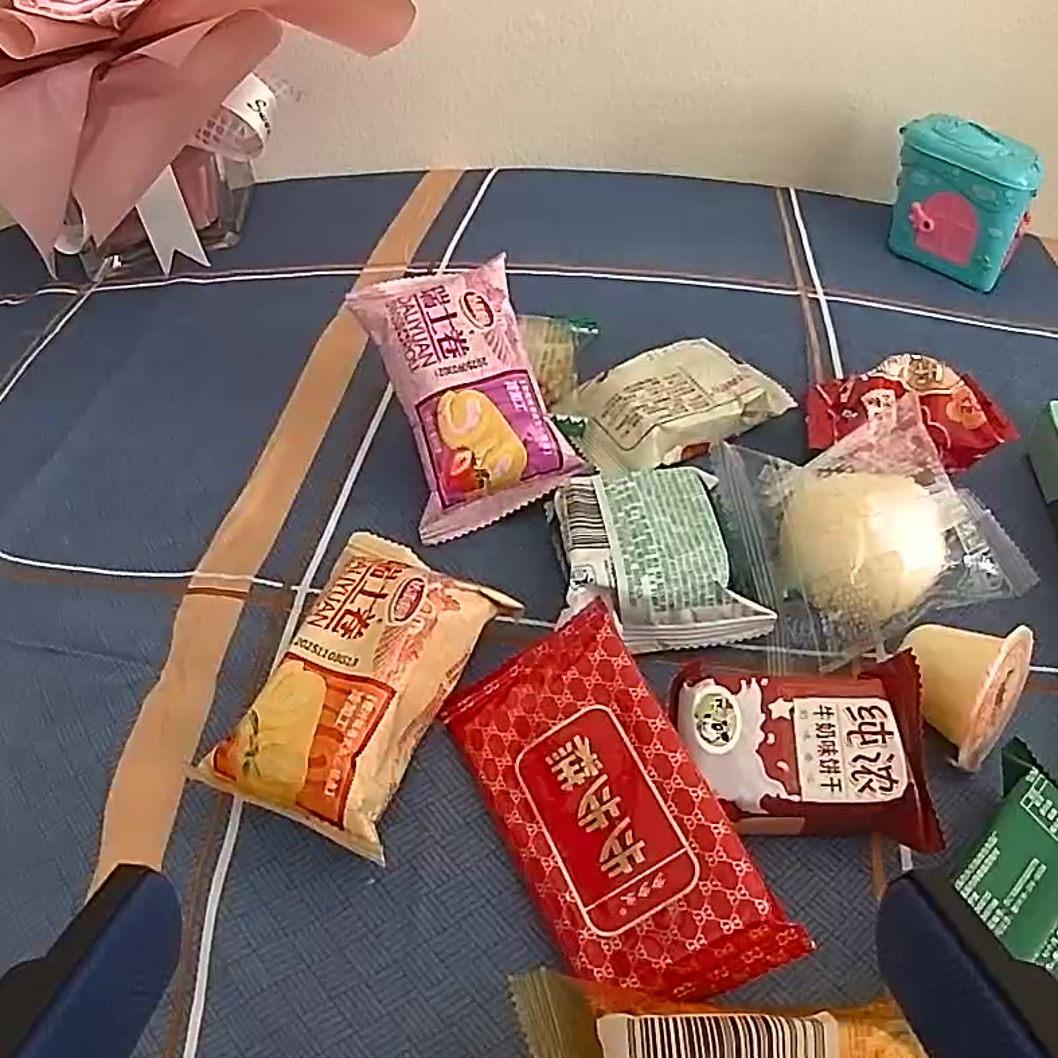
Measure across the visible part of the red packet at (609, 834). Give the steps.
Physical size ≈ 5.4 cm
Endpoints: (526, 886), (702, 777)
Size in pixels = √((702 - 526)² + (886 - 777)²) = 207 px
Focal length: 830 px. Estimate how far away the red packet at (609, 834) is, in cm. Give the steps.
Distance = focal length × physical size / size in pixels = 830 × 5.4 / 207 = 21.7 cm
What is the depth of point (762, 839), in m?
0.224
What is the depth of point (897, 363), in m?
0.282
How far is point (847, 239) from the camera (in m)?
0.425
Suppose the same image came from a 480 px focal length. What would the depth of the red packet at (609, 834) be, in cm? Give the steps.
Distance = focal length × physical size / size in pixels = 480 × 5.4 / 207 = 12.5 cm
